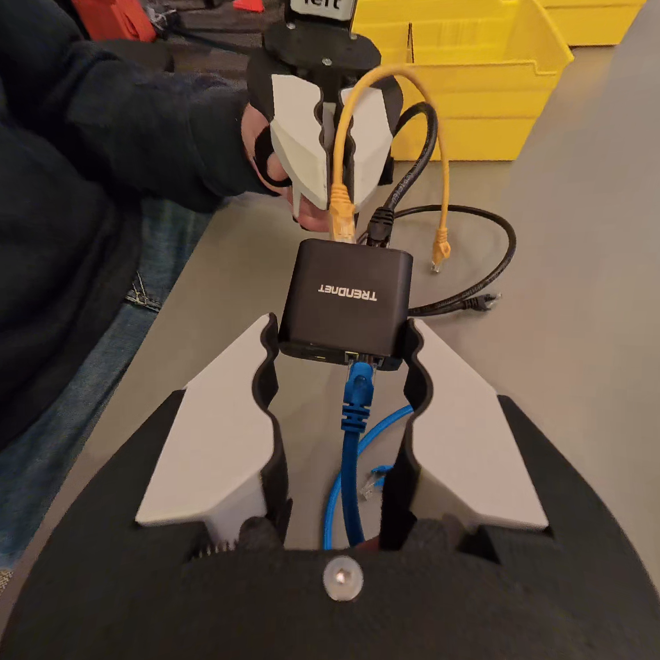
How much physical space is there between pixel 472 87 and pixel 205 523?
0.436m

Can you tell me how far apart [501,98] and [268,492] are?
43.9 centimetres

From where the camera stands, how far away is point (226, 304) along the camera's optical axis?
0.325 m

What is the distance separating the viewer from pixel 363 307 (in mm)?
137

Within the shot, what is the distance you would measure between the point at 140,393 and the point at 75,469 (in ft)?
0.222

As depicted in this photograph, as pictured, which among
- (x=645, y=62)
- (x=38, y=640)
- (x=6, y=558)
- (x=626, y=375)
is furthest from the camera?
(x=645, y=62)

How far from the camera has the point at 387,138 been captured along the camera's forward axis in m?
0.188

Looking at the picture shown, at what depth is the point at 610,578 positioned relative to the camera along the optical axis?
0.162 feet

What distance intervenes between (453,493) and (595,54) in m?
0.823

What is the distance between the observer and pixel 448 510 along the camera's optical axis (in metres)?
0.063

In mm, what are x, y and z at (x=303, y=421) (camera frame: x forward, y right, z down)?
(253, -21, 72)

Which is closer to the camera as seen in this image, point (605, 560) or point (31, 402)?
point (605, 560)

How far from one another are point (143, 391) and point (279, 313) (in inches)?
5.21

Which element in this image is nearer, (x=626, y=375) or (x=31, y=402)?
(x=626, y=375)

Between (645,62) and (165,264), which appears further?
(645,62)

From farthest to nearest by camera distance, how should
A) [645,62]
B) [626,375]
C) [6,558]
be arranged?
[645,62] → [6,558] → [626,375]

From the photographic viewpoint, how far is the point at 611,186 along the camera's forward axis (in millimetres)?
378

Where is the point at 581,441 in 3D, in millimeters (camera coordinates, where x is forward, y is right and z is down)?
(227, 181, 81)

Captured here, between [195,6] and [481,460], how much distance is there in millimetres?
4211

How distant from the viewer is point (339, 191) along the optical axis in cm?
16.8

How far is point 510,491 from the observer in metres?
0.063

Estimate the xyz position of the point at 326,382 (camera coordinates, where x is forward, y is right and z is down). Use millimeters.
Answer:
(271, -3, 44)

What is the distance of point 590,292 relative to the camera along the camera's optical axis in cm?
30.0
